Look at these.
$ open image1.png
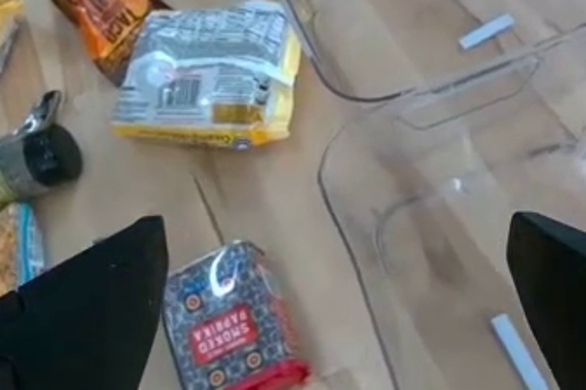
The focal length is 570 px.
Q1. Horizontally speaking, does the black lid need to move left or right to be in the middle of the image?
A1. Right

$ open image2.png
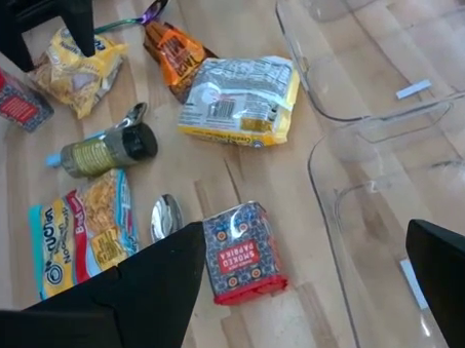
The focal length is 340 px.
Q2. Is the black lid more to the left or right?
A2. Left

